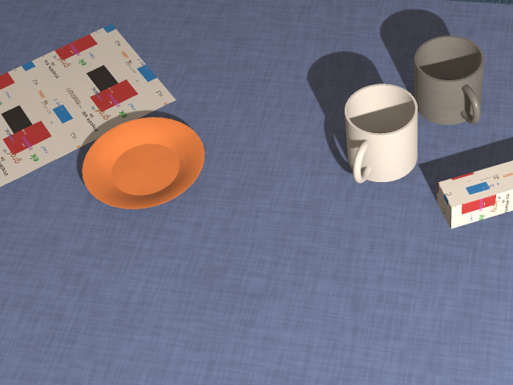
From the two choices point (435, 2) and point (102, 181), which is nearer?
point (102, 181)

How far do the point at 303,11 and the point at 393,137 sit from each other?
0.374 metres

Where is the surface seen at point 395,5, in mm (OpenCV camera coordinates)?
(207, -278, 1562)

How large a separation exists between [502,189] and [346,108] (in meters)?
0.214

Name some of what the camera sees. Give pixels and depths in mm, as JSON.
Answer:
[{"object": "mug", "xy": [449, 94], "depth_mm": 1349}]

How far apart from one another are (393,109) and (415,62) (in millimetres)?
69

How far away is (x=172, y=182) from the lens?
54.06 inches

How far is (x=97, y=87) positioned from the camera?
151.7 centimetres

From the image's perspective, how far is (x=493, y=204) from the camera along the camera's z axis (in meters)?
1.265

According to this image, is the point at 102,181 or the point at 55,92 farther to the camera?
the point at 55,92

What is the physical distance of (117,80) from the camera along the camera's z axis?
4.995 feet

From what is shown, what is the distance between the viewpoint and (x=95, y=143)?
141.6 centimetres

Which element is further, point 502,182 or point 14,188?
point 14,188

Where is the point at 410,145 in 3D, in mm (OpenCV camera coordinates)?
(192, -58, 1310)

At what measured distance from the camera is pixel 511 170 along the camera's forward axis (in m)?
1.274

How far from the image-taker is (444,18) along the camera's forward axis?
1.531m

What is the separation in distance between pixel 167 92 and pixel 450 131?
1.320 ft

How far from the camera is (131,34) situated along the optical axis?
5.206 feet
